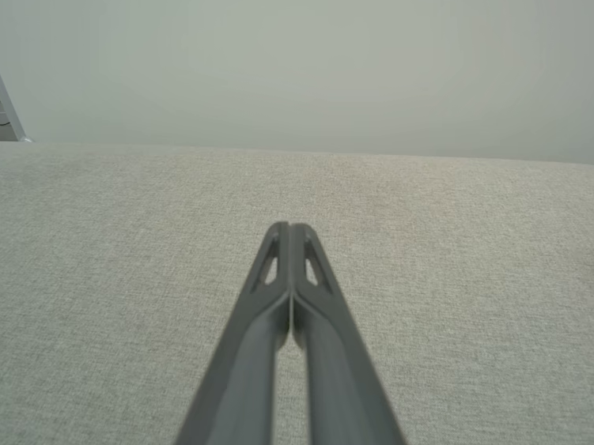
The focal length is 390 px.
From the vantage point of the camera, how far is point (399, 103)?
616 millimetres

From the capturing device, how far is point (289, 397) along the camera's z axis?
213mm

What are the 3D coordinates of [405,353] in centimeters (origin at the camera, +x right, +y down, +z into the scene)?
(6.3, 7.6, 23.4)

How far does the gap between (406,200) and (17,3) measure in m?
0.736

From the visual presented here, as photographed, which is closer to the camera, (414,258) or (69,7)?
(414,258)

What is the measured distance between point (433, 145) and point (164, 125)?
485mm

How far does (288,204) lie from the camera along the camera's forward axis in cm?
35.5

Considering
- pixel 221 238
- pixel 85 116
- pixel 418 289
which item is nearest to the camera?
pixel 418 289

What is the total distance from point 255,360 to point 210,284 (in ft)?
0.702

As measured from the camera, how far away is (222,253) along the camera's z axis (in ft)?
0.981

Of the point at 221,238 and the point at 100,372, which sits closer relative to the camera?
the point at 100,372

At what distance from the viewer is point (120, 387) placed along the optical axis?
217 mm

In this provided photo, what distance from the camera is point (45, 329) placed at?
0.805ft

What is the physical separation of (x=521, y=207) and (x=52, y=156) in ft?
1.694

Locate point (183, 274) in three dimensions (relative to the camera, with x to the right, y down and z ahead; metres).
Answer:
(-0.083, 0.038, 0.281)

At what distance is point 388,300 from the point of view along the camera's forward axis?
0.264 metres

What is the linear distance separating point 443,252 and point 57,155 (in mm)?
450

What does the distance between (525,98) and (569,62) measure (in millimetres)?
70

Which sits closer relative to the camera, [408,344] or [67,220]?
[408,344]

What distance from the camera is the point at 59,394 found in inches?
8.44

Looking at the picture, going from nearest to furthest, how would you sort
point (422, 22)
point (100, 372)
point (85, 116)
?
point (100, 372) < point (422, 22) < point (85, 116)

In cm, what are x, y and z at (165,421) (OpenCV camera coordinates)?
(-6.8, 10.4, 20.4)

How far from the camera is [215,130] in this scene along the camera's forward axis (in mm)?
705
